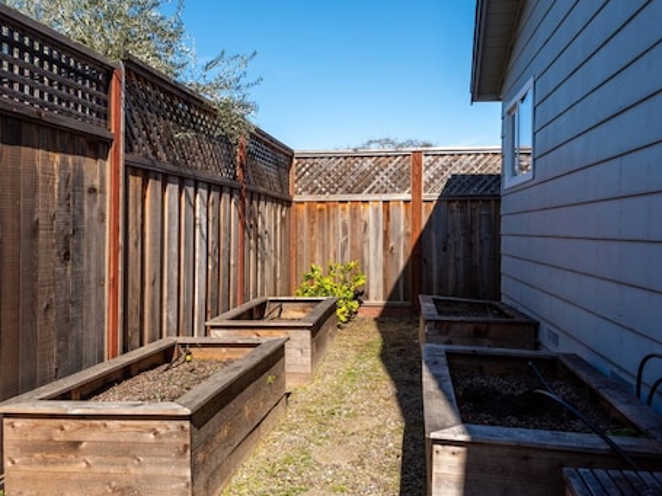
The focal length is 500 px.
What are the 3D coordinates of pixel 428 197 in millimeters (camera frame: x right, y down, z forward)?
(1450, -763, 7553)

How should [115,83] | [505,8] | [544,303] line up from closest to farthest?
[115,83] < [544,303] < [505,8]

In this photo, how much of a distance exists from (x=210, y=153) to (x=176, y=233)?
3.36ft

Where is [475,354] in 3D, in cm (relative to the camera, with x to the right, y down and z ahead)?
(91, 68, 324)

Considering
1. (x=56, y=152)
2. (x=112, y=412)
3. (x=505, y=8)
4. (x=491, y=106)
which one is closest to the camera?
(x=112, y=412)

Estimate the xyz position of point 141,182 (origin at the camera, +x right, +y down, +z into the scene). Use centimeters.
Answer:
(-127, -44, 332)

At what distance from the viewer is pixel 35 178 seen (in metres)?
2.41

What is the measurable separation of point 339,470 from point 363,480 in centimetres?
16

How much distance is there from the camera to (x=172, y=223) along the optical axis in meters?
3.77

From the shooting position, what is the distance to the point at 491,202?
24.2 feet

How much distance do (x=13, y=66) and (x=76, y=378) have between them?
153 cm

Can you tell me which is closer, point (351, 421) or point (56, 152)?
point (56, 152)

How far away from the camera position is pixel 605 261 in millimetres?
2855

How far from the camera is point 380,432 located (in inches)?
131

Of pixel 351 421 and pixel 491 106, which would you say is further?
pixel 491 106

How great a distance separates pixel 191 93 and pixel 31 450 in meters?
2.85

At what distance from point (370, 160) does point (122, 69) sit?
511cm

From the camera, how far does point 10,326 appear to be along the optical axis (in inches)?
89.2

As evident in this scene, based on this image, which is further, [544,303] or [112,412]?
[544,303]

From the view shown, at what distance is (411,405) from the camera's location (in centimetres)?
385

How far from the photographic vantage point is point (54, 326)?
2.55m

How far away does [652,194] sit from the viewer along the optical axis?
7.57ft

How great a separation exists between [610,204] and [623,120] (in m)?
0.45
